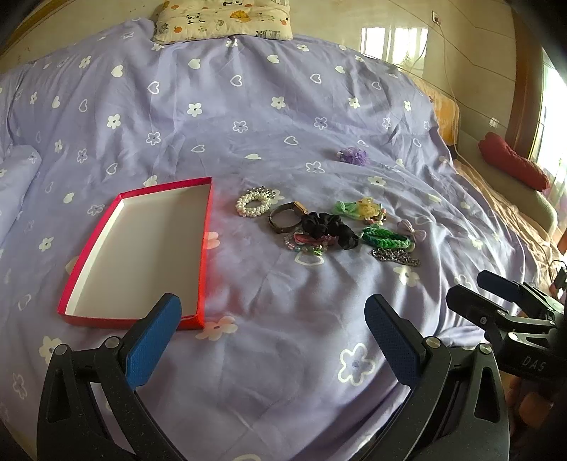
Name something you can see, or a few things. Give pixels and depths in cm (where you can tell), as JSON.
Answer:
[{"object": "red cushion", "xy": [511, 163]}, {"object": "black scrunchie", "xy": [329, 228], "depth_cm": 29.1}, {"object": "patterned pillow", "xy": [223, 19]}, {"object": "metal chain", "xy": [395, 255]}, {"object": "pearl bracelet", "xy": [252, 203]}, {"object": "green braided band", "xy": [384, 241]}]

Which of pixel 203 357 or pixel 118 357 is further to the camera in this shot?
pixel 203 357

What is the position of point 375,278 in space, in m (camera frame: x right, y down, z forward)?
(0.126, 0.055, 0.248)

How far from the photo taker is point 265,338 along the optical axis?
176 mm

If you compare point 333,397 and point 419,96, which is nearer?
point 333,397

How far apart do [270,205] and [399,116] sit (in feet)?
2.046

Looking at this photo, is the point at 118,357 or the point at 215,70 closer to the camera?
the point at 118,357

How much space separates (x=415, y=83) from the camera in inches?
26.13

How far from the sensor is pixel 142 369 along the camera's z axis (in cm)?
5.9

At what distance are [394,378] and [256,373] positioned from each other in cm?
13.3

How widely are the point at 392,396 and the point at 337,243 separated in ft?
0.700

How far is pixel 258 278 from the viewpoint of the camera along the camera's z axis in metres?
0.249

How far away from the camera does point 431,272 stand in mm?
239

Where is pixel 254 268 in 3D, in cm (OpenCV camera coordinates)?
(-2.3, 4.2, 26.2)

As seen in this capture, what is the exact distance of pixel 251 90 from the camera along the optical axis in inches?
21.30

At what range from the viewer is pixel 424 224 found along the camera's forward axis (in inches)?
12.51

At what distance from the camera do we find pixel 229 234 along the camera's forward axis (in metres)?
0.313

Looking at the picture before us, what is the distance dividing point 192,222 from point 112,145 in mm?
395
